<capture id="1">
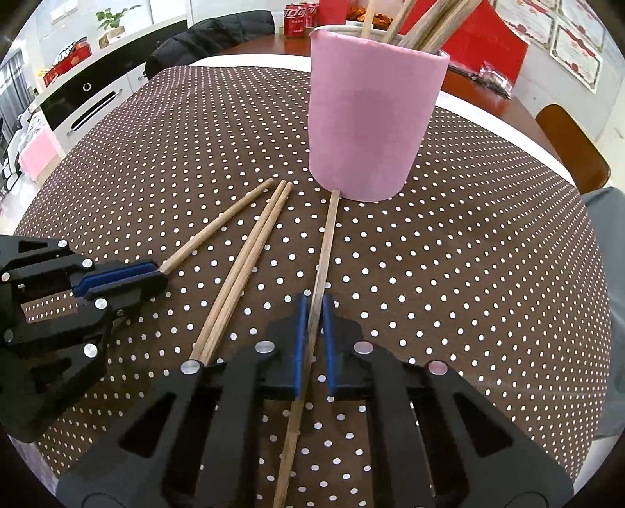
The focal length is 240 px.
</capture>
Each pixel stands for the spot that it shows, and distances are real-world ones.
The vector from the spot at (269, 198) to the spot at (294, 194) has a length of 0.7 in.
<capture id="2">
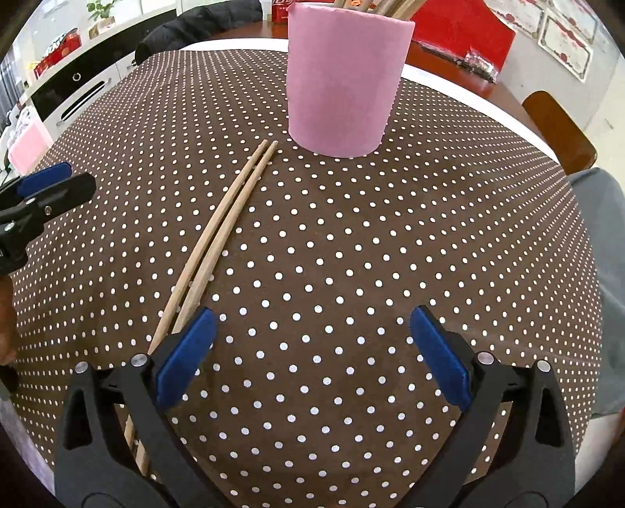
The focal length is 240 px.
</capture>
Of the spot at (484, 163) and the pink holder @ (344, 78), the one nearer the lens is the pink holder @ (344, 78).
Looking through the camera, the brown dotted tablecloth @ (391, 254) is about 5.3 in away.
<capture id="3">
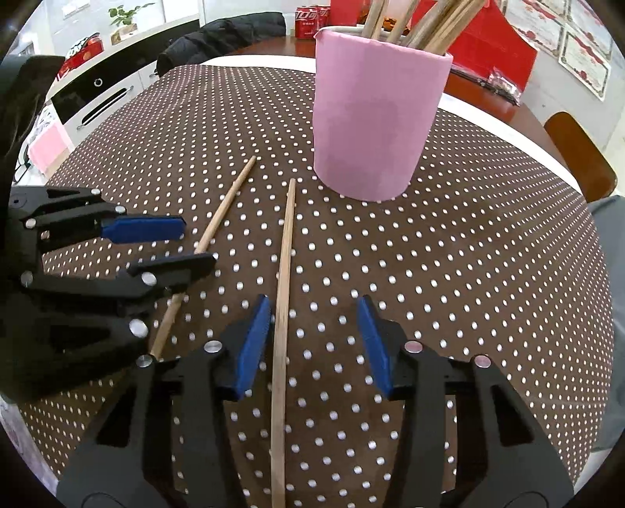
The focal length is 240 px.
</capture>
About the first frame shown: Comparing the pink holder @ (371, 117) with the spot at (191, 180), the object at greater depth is the spot at (191, 180).
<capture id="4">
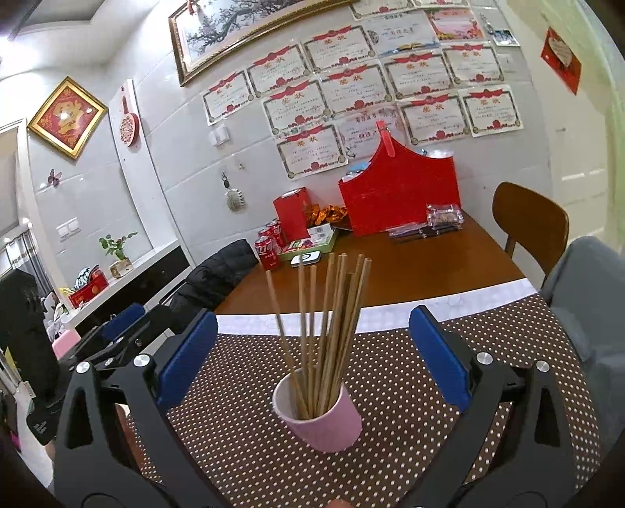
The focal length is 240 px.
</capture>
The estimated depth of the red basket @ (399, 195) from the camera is 30.0 in.
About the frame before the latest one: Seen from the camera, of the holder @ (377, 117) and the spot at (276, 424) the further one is the holder @ (377, 117).
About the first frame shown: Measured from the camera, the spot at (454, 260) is 5.7 in away.
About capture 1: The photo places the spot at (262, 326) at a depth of 4.8 in.
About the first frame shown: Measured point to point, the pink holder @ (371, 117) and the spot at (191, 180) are 5.8 in apart.
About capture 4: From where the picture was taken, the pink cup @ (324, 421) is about 7.5 in away.
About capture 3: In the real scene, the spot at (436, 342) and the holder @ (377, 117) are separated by 5.1 in, point to point.
